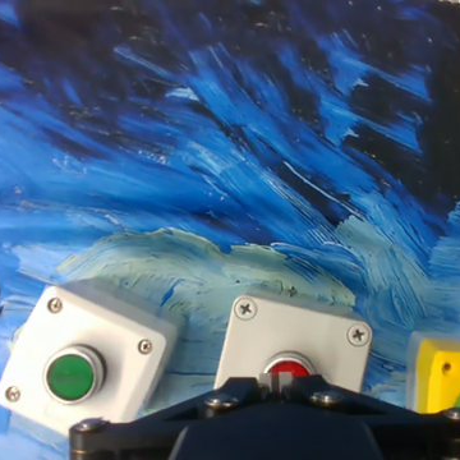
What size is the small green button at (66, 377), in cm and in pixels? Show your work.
Real size ≈ 2.3 cm
Endpoints: (46, 377), (93, 377)
Size in the image = 93 - 46 = 47 px
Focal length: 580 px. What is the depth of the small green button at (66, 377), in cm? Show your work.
Depth = focal length · real size / size in the image = 580 · 2.3 / 47 = 28.4 cm
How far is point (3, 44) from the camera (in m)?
0.374
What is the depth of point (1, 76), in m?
0.373
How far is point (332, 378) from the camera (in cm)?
28.8
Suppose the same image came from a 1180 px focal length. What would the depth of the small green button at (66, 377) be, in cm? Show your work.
Depth = focal length · real size / size in the image = 1180 · 2.3 / 47 = 57.7 cm
